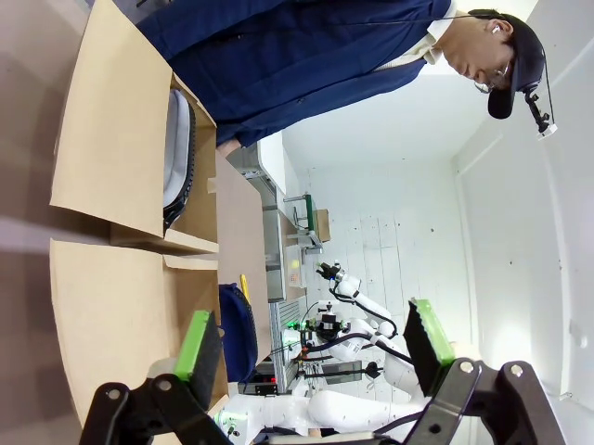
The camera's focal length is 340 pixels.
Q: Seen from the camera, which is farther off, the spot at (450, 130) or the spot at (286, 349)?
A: the spot at (450, 130)
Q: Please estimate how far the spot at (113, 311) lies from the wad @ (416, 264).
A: The camera can't see the wad from here.
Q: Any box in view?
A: yes
